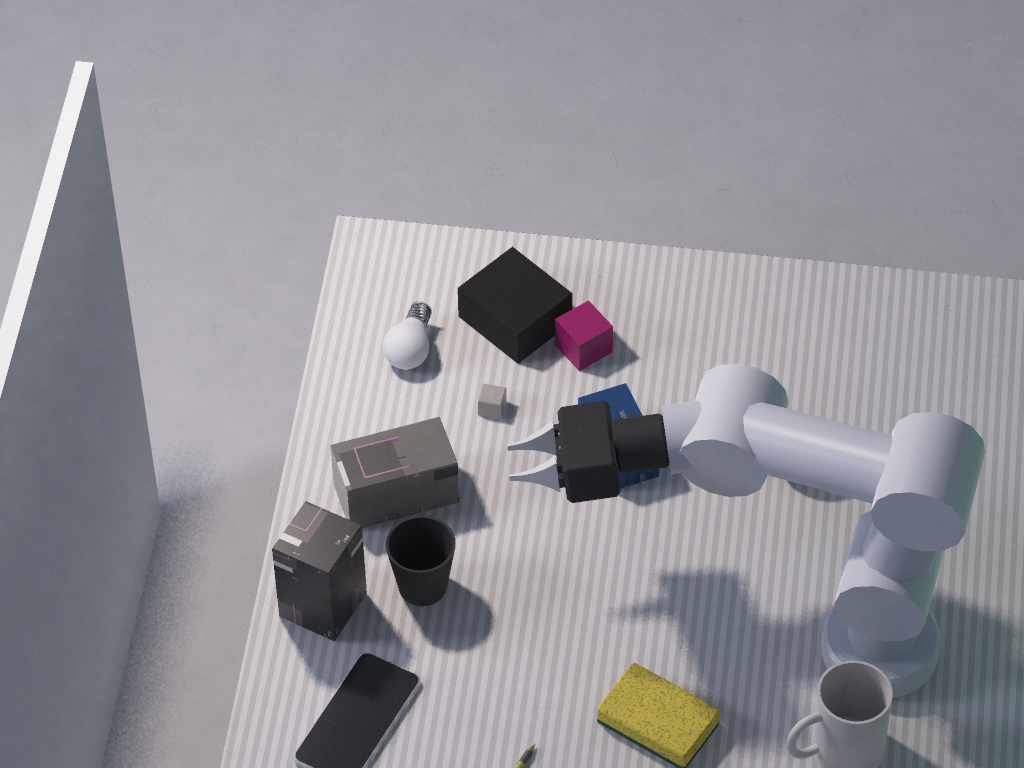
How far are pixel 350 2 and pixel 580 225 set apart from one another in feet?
1.823

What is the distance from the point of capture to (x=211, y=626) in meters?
4.515

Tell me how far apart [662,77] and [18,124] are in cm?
94.3

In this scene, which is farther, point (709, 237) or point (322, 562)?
point (709, 237)

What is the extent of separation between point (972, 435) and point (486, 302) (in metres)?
0.702

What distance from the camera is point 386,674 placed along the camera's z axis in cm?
367.2

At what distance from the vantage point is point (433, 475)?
376.5 centimetres

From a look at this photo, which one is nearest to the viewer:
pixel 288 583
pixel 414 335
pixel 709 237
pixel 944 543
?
pixel 944 543

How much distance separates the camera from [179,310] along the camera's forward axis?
4.840 m

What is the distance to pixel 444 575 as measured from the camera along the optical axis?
3.696m

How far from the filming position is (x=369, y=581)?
375.6 centimetres

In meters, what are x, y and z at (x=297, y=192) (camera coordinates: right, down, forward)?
(-0.307, -0.274, 4.972)

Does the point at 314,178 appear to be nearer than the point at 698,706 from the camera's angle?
No

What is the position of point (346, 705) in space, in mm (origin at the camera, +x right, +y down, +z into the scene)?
(-174, 338, 3649)

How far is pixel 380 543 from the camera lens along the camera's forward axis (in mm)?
3786

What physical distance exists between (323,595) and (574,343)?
18.00 inches

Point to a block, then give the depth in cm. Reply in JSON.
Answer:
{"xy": [492, 401], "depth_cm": 387.1}

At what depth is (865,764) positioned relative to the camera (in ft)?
11.750
